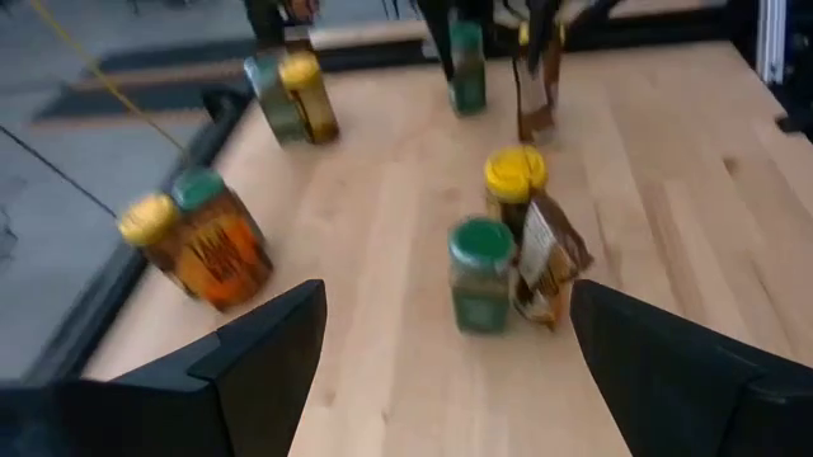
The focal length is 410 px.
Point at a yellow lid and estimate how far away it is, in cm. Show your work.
Position in the image: (515, 165)
Edges: (487, 181), (545, 167)
Apparent span = √((545 − 487)² + (181 − 167)²) = 60 px
Physical span ≈ 4.6 cm
Distance from the camera = focal length × physical span / apparent span = 410 × 4.6 / 60 = 31.4 cm
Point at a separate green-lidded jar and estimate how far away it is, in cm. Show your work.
Position in the image: (480, 240)
Edges: (450, 275), (507, 275)
Apparent span = 507 − 450 = 57 px
Physical span ≈ 4.0 cm
Distance from the camera = focal length × physical span / apparent span = 410 × 4.0 / 57 = 28.8 cm
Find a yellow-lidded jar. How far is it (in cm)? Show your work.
Position in the image: (300, 71)
Edges: (293, 53), (325, 142)
Apparent span = √((325 − 293)² + (142 − 53)²) = 95 px
Physical span ≈ 11.5 cm
Distance from the camera = focal length × physical span / apparent span = 410 × 11.5 / 95 = 49.6 cm
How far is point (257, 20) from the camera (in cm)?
240.2
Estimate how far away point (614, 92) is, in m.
0.545
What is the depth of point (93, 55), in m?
3.117
